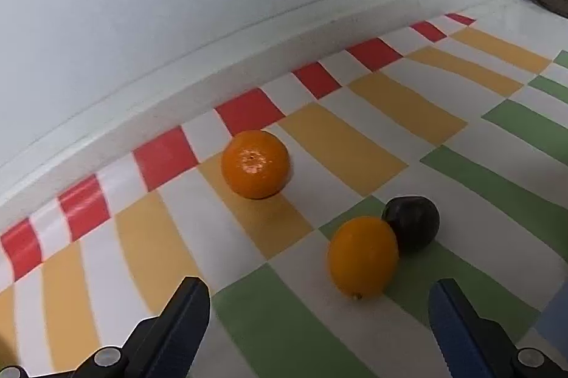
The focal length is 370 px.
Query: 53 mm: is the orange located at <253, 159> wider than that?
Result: no
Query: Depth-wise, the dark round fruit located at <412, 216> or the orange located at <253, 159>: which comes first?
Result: That would be the dark round fruit.
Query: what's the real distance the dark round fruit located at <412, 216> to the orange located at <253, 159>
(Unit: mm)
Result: Looks like 94 mm.
